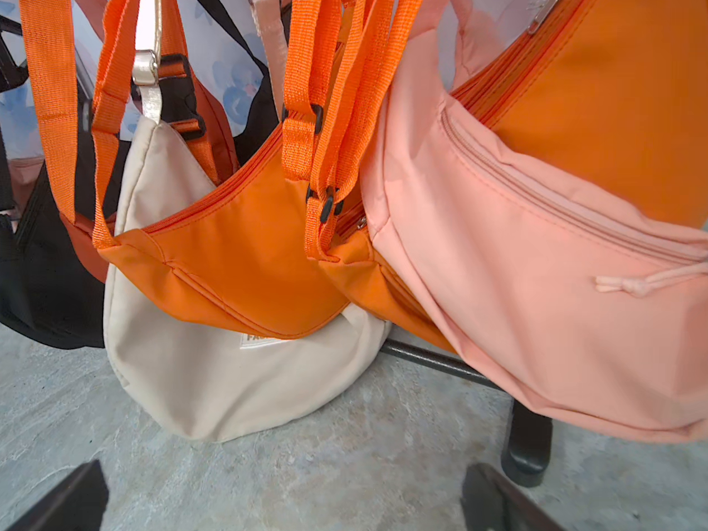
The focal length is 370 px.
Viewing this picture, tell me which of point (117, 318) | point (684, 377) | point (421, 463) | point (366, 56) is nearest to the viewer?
point (366, 56)

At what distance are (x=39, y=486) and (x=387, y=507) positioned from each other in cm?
32.2

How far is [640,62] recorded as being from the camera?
0.794 feet

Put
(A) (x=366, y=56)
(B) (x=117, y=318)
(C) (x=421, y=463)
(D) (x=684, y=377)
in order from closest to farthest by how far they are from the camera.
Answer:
(A) (x=366, y=56)
(D) (x=684, y=377)
(B) (x=117, y=318)
(C) (x=421, y=463)

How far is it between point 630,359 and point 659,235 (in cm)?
8.0

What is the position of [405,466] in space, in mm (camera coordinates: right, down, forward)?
(39, 155, 318)

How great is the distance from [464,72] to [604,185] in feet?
0.46

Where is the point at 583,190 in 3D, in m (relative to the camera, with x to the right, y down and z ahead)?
(0.149, -0.046, 0.282)

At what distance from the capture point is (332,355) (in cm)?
35.3

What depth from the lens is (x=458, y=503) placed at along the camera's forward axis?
0.981ft

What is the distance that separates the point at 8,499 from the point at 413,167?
44.8cm

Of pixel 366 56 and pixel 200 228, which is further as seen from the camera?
pixel 200 228

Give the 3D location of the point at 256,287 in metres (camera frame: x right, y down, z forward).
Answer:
(-0.085, 0.017, 0.307)

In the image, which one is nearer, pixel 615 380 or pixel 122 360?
pixel 615 380

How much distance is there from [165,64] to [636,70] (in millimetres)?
324

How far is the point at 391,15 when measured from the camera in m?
0.20

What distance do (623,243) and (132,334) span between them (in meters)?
0.36

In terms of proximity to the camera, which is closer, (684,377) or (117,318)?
(684,377)

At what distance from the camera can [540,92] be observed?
27.2 centimetres

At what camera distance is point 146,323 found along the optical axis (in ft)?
0.93

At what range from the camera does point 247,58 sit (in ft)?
1.89

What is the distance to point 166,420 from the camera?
30.4 cm

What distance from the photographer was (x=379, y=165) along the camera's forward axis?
23.8 centimetres
